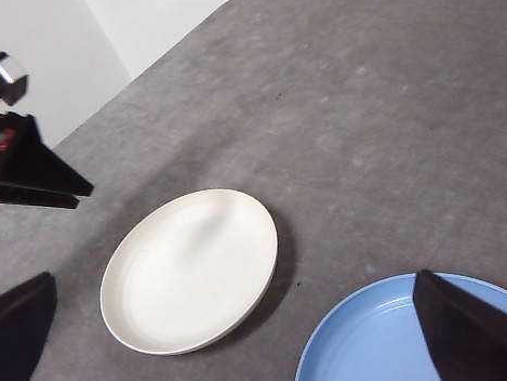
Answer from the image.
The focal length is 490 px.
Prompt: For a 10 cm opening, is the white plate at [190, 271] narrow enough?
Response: No

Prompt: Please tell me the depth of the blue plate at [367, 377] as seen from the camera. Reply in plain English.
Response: The blue plate at [367, 377] is at a depth of 37.8 cm.

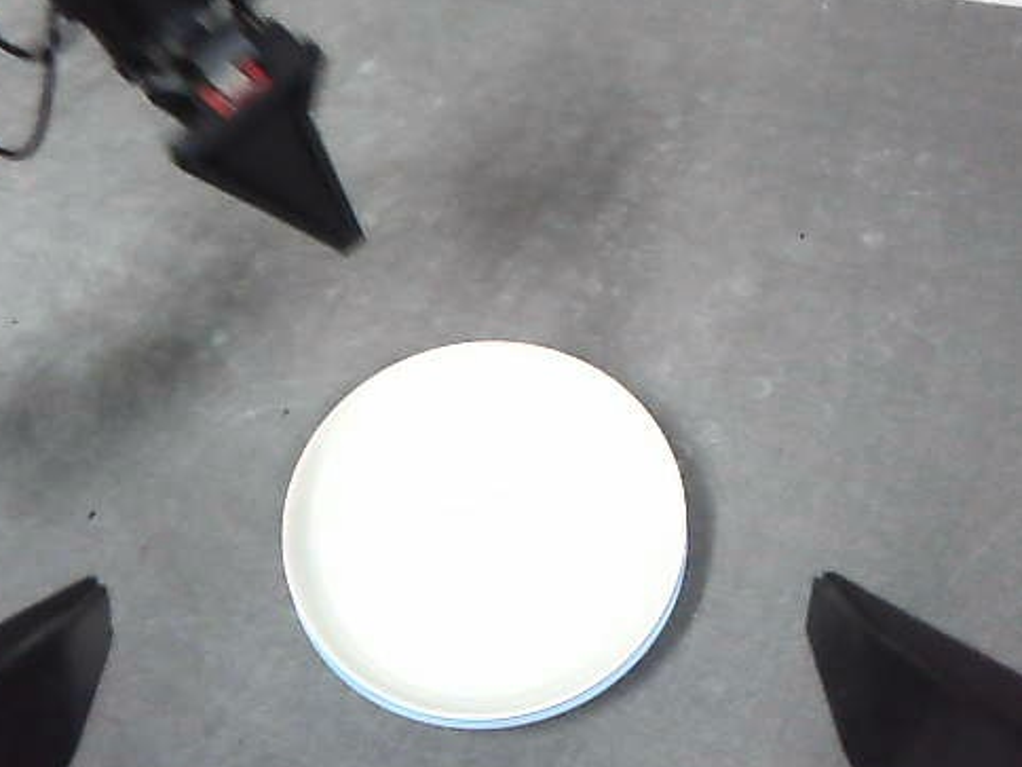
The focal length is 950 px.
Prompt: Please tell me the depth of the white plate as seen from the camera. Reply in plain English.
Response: The white plate is at a depth of 50.7 cm.

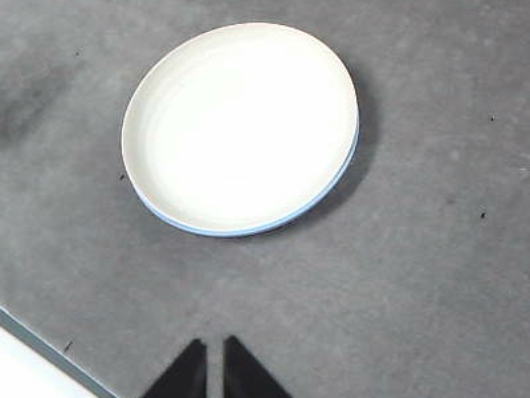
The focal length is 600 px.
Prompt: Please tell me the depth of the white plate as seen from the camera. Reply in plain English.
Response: The white plate is at a depth of 52.4 cm.

